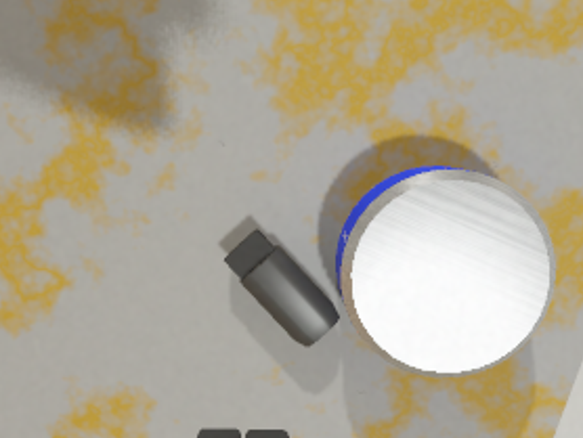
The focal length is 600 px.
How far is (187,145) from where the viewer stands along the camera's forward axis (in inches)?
10.41

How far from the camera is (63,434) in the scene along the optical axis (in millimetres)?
283

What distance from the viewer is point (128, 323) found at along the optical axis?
0.275m

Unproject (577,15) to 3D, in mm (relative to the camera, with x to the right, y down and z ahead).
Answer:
(120, -86, 257)

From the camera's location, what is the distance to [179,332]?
0.905 ft

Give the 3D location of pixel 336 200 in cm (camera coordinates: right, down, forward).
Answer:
(2.0, -0.8, 26.8)

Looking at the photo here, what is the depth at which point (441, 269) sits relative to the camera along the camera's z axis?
0.236 metres

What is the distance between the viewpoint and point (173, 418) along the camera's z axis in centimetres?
28.2

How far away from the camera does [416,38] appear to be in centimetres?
25.8

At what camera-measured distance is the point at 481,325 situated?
0.785ft

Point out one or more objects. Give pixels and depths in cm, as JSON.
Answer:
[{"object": "can", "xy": [445, 271], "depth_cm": 23.6}, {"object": "plug", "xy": [282, 288], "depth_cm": 25.6}]
